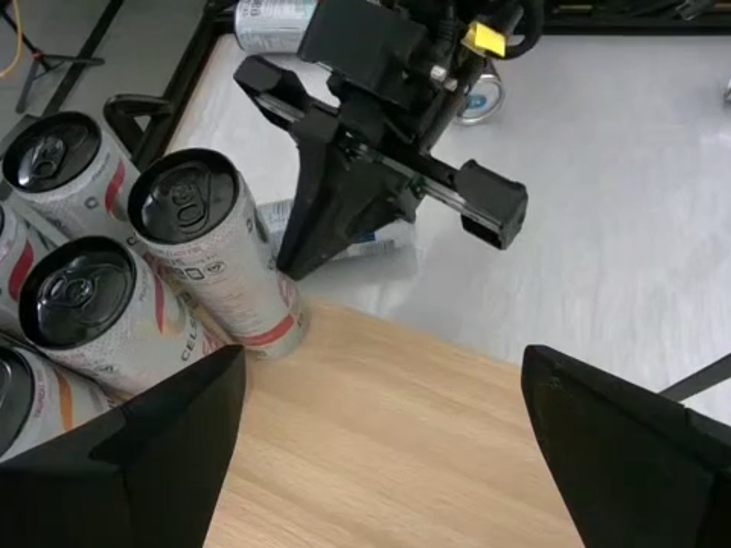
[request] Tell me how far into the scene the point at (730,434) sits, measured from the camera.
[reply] 6.9 centimetres.
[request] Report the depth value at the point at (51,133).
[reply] 24.8 centimetres.
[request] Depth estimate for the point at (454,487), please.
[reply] 29.0 centimetres.
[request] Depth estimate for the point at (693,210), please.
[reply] 41.8 centimetres.
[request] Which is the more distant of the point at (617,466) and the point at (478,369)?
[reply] The point at (478,369).
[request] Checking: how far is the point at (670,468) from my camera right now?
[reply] 6.7 centimetres.
